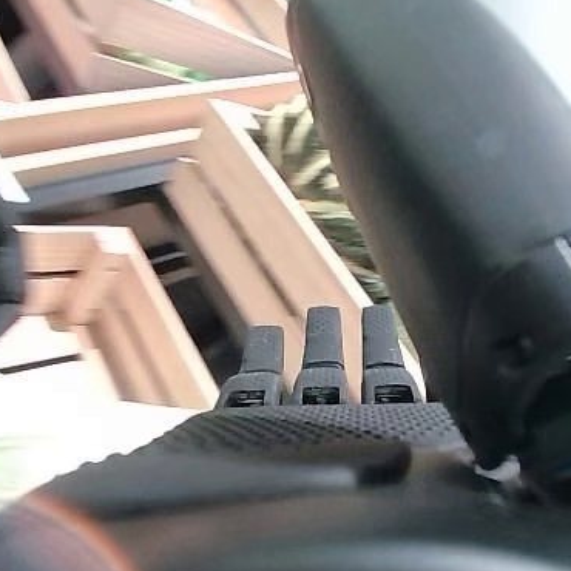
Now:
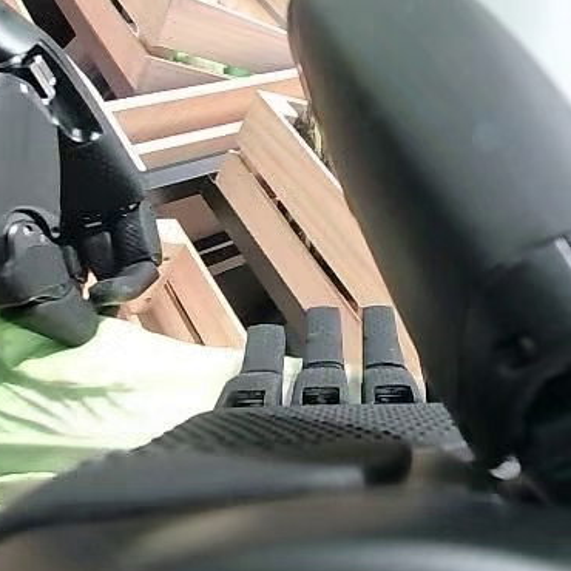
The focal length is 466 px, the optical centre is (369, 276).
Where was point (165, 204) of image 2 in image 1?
[114, 211]
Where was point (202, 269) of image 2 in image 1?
[152, 279]
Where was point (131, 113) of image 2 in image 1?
[80, 113]
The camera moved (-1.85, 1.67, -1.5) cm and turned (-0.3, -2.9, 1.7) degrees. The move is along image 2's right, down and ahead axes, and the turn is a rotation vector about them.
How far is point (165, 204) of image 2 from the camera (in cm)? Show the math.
In image 1: (114, 211)
Lens distortion: small
Without the rotation = (114, 211) rotated by (0.3, 2.9, -1.7) degrees = (142, 217)
Parallax in x = 142 - 165 = -23 px
Pixels from centre = 142 - 369 = -227 px
Depth = (focal length · move right - pixels from centre · move ahead) / parallax = (466 · (-1.85) - (-227) · (-1.5)) / (-23) = (-862.1 - 340.5) / (-23) = -1202.6 / (-23) = 52.3 cm
